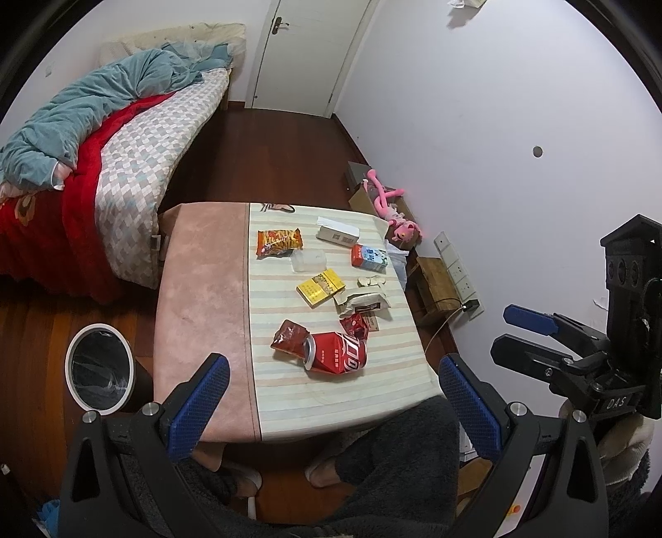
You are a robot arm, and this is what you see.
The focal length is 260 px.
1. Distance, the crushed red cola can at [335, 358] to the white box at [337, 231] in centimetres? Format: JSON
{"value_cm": 31.8}
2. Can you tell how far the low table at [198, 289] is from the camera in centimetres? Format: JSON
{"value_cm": 45.9}
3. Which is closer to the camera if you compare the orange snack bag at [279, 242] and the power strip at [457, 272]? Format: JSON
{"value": "orange snack bag"}
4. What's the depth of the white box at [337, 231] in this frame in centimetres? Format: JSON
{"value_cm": 61.8}
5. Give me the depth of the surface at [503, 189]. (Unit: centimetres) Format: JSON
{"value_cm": 80.1}
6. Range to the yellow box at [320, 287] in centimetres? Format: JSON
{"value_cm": 54.4}
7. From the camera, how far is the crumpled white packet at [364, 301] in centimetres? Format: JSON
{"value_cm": 52.8}
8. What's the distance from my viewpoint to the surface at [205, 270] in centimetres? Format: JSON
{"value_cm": 48.7}
